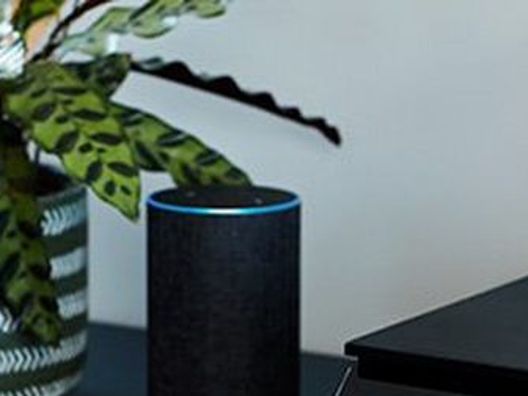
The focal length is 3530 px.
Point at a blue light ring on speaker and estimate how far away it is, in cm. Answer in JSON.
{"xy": [223, 206], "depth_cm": 195.2}
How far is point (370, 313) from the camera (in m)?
2.213
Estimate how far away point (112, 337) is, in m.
2.289
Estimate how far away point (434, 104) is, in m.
2.144
